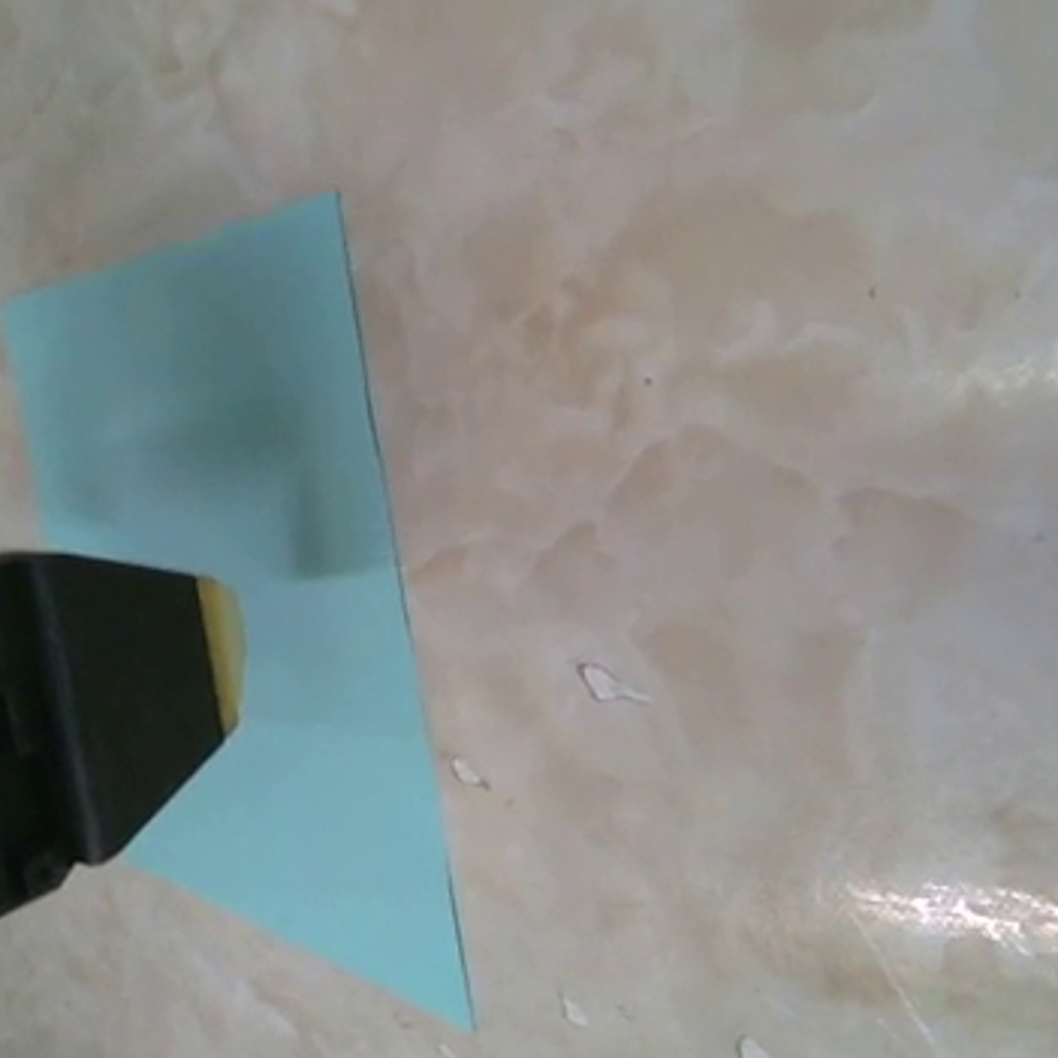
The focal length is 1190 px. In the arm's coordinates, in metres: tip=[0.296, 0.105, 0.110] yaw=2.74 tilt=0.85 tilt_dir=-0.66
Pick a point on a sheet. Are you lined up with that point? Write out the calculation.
Sheet: pixel (278, 664)
Going straight down, the gripper lands at: (1048, 627)
Offset right in the image ≈ -0.190 m
Offset up in the image ≈ -0.063 m
Image right, in the arm's axes = (cos(yaw), sin(yaw)) = (cos(2.74), sin(2.74)) = (-0.920, 0.391)
Image up, in the arm's axes = (-sin(yaw), cos(yaw)) = (-0.391, -0.920)
Move = offset right × image right + offset up × image up = -0.190 × (-0.920, 0.391) + (-0.063) × (-0.391, -0.920) = (0.199, -0.016) m
New position = tip + move = (0.296, 0.105) + (0.199, -0.016) = (0.495, 0.089) m
Distance to move = √(0.199² + (-0.016)²) = 0.200 m
Lined up (within 0.02 m)? 0.200 ≥ 0.02, so no
